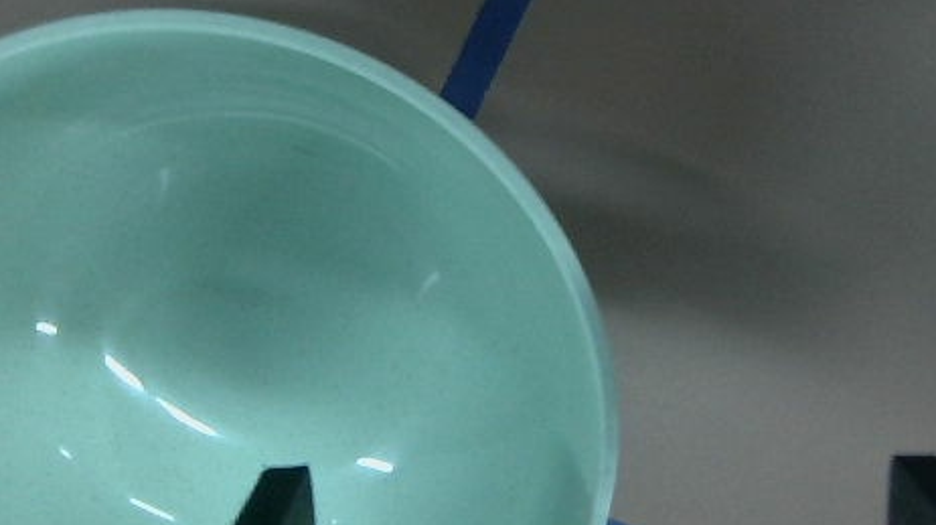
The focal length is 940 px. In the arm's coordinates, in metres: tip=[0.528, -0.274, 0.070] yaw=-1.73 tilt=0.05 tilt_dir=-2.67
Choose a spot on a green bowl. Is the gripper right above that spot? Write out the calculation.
Green bowl: pixel (189, 252)
Where the gripper would land: (566, 337)
Gap right in the picture ~ -0.085 m
Gap up in the picture ~ 0.027 m
Picture right, in the arm's axes = (cos(yaw), sin(yaw)) = (cos(-1.73), sin(-1.73)) = (-0.159, -0.987)
Picture up, in the arm's axes = (-sin(yaw), cos(yaw)) = (0.987, -0.159)
Move = gap right * picture right + gap up * picture up = -0.085 * (-0.159, -0.987) + 0.027 * (0.987, -0.159) = (0.040, 0.080) m
Target = tip + move = (0.528, -0.274) + (0.040, 0.080) = (0.568, -0.194) m
Length of the move = sqrt(0.040**2 + 0.080**2) = 0.089 m
Lined up (within 0.02 m)? 0.089 >= 0.02, so no
